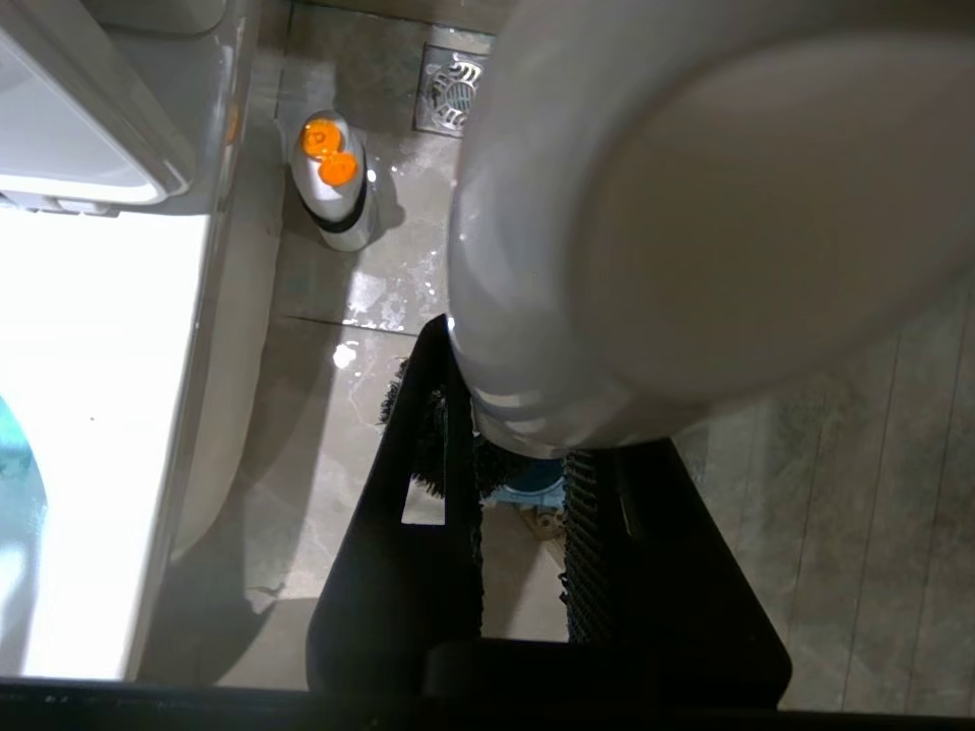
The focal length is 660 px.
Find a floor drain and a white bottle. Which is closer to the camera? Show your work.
Floor drain: pixel (450, 67), depth ~ 78.3 cm
White bottle: pixel (328, 153), depth ~ 50.1 cm
Comparison: 50.1 < 78.3
Closer to the camera: white bottle
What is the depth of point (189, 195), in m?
0.347
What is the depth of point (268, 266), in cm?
73.3
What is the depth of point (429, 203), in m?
0.777
